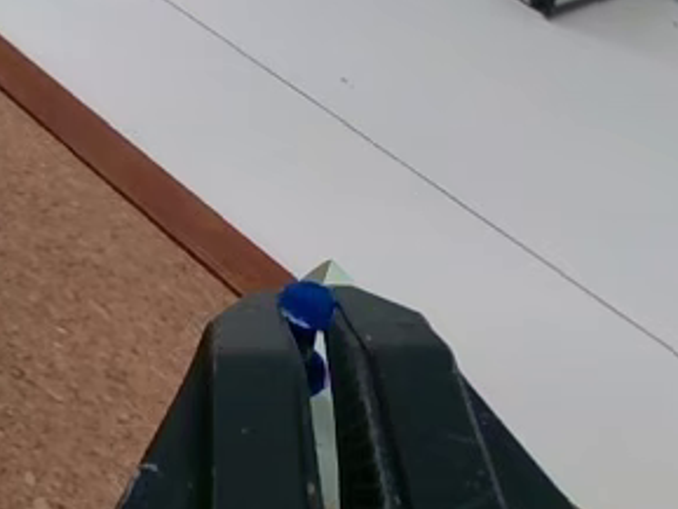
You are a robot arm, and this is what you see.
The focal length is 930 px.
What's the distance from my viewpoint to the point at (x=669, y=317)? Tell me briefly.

Somewhere near 12 inches.

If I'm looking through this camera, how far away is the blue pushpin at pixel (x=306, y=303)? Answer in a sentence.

The depth is 4 inches.

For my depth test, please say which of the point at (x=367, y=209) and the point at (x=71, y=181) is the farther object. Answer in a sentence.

That would be the point at (x=367, y=209).

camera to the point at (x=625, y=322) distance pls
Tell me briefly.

About 12 inches from the camera.

